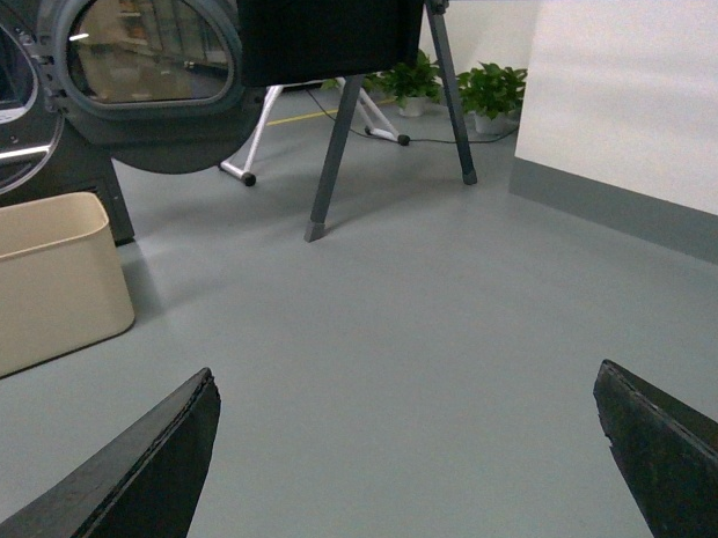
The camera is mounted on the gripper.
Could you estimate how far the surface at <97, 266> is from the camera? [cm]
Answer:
~88 cm
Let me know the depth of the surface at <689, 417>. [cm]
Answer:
~8 cm
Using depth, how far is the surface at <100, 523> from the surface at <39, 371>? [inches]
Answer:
~39 in
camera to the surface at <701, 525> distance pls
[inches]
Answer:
~3 in
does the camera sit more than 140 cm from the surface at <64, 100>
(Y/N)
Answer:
N
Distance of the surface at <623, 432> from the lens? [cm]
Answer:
~9 cm
